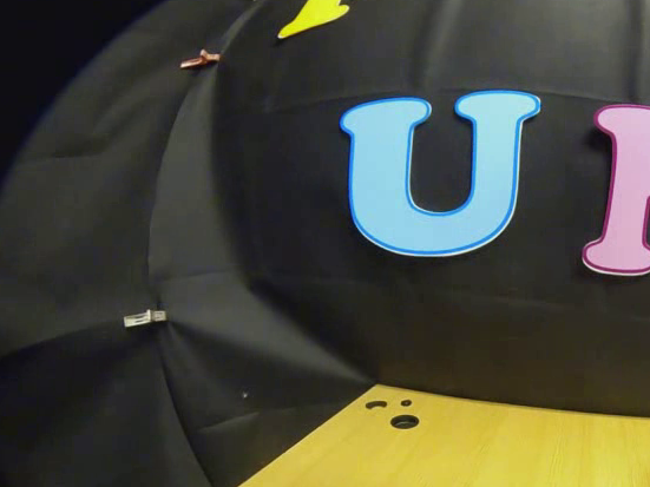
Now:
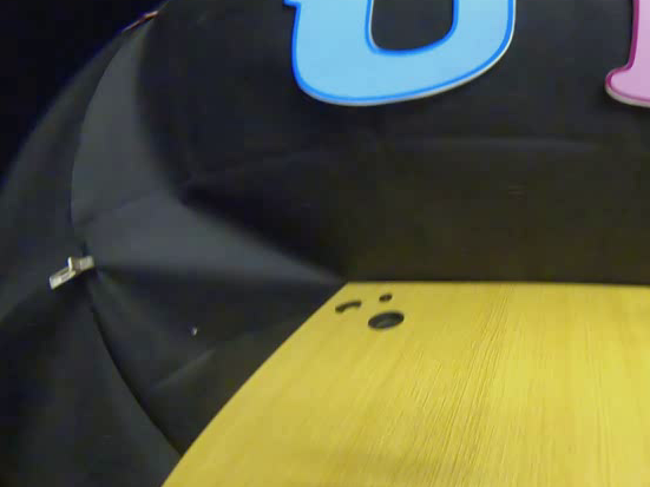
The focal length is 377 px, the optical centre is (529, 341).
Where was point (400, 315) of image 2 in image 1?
[416, 419]
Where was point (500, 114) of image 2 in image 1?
[504, 277]
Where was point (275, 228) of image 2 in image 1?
[325, 333]
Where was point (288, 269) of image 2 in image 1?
[329, 364]
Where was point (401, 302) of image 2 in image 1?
[418, 408]
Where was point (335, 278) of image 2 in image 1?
[367, 379]
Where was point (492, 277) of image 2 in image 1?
[490, 398]
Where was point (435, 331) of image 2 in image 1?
[442, 436]
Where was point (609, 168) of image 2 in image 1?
[583, 323]
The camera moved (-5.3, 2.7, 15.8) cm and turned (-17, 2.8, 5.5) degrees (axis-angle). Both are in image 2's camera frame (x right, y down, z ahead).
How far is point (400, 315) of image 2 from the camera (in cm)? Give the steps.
In image 1: (416, 419)
Lens distortion: too large to triangulate
Depth ~ 50.8 cm
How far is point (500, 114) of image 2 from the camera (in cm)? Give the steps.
In image 1: (504, 277)
Lens distortion: too large to triangulate
Depth ~ 37.1 cm
